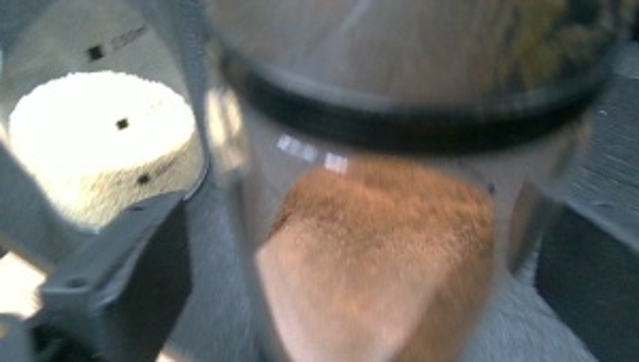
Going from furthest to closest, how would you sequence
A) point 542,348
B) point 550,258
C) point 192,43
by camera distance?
point 192,43, point 542,348, point 550,258

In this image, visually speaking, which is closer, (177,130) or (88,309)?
(88,309)

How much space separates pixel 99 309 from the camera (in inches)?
2.50

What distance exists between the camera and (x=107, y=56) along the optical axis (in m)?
0.15

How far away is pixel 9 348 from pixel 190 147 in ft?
0.45

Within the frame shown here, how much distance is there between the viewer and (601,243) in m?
0.08

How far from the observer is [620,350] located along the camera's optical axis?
0.08 meters

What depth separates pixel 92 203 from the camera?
0.581 ft

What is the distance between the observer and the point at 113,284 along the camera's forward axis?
0.222ft

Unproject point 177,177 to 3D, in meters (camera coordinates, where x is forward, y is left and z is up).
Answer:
(0.185, 0.056, 0.001)

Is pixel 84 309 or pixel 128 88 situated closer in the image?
pixel 84 309

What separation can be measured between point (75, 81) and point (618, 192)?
0.666 ft

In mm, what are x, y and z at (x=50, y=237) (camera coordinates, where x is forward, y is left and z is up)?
(185, 108, -23)

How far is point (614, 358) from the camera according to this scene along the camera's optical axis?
0.08 metres

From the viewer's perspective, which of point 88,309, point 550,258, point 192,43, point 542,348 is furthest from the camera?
point 192,43

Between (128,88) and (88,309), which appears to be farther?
(128,88)

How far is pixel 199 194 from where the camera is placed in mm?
186

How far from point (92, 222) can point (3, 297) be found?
288 mm

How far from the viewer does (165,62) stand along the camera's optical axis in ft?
0.57

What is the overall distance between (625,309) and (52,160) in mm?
175

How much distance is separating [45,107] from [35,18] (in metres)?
0.03

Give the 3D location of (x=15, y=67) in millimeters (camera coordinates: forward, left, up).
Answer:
(144, 95, 36)

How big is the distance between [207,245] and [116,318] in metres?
0.10
